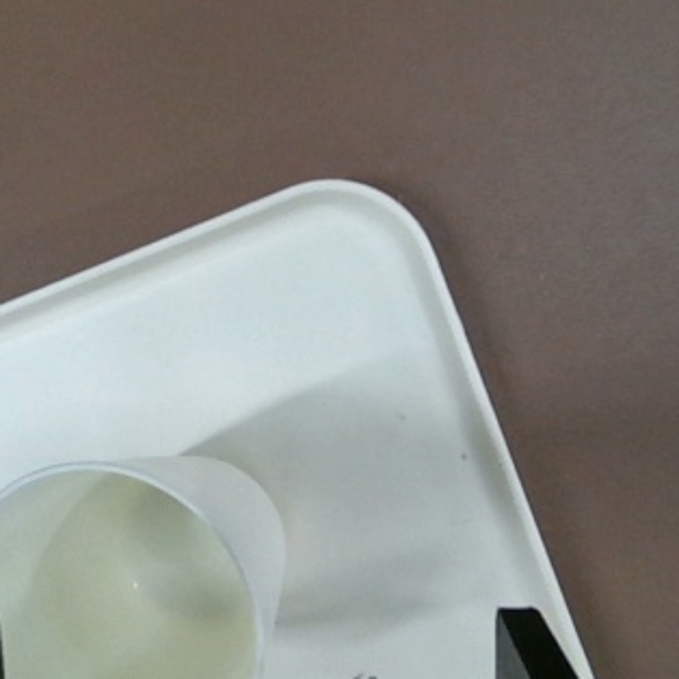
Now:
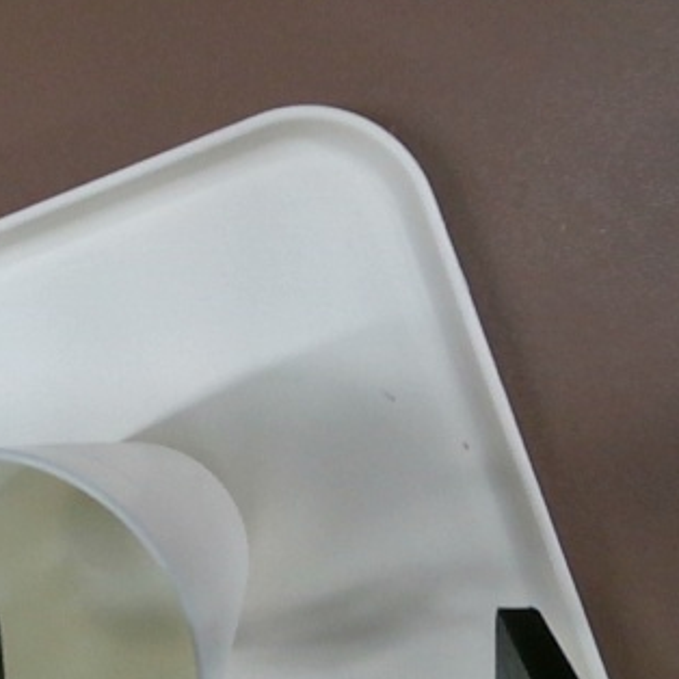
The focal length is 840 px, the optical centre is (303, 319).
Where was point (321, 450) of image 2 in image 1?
[344, 462]
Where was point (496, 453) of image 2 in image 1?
[489, 462]
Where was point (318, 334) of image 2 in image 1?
[341, 365]
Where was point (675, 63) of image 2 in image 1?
[634, 139]
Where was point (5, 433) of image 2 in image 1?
[81, 449]
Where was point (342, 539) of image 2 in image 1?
[363, 535]
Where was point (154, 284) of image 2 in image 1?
[204, 325]
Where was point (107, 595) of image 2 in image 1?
[168, 583]
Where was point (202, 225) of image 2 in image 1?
[243, 277]
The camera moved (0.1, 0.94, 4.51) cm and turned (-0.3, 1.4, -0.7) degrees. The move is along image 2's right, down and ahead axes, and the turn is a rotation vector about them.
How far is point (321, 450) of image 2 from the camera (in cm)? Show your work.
In image 1: (344, 462)
Lens distortion: small
Corrected for the turn = (344, 462) rotated by (0.3, -1.4, 0.7) degrees = (322, 458)
Disparity in y = 458 − 450 = 8 px, too small to triangulate
Estimated depth ≈ 21.3 cm
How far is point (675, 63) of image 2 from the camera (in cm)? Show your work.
In image 1: (634, 139)
Lens distortion: small
Corrected for the turn = (634, 139) rotated by (0.3, -1.4, 0.7) degrees = (613, 140)
Disparity in y = 140 − 63 = 77 px
Pixels from centre = 140 − 319 = -179 px
Depth = (focal length × move down − pixels from centre × move ahead) ÷ disparity = (840 × 0.94 − (-179) × 4.51) ÷ 77 = (789.6 − (-807.29)) ÷ 77 = 1596.89 ÷ 77 = 20.7 cm
